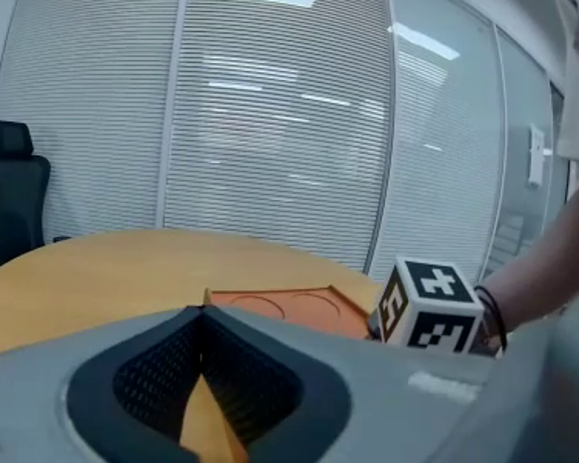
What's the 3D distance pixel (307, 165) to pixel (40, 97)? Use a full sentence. The Euclidean distance from pixel (307, 165) to pixel (40, 97) measures 138 centimeters.
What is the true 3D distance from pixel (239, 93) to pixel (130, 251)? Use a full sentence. The actual distance between pixel (239, 93) and pixel (130, 251) is close to 79 centimeters.
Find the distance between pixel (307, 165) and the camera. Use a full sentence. From the viewpoint of this photo, pixel (307, 165) is 106 centimeters away.
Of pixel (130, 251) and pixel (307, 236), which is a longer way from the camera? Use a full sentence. Of pixel (130, 251) and pixel (307, 236), the more distant from the viewpoint is pixel (307, 236).
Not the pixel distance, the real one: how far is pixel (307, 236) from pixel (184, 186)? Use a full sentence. Pixel (307, 236) and pixel (184, 186) are 62 centimeters apart.
